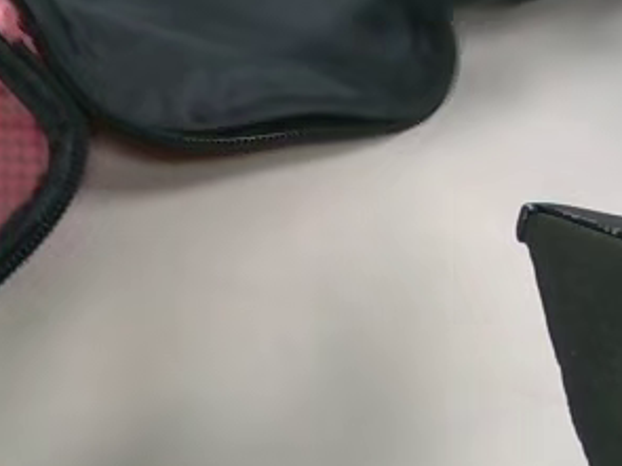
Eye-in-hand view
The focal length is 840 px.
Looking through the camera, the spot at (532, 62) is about 0.223 m away.
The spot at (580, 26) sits 0.231 m from the camera.
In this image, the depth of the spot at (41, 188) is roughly 0.185 m.
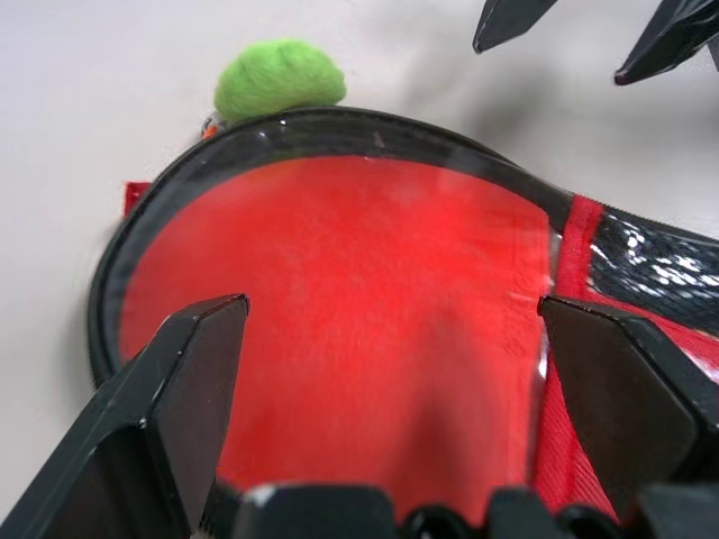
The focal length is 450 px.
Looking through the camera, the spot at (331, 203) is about 0.175 m away.
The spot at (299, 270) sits 0.156 m from the camera.
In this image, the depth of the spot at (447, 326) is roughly 0.144 m.
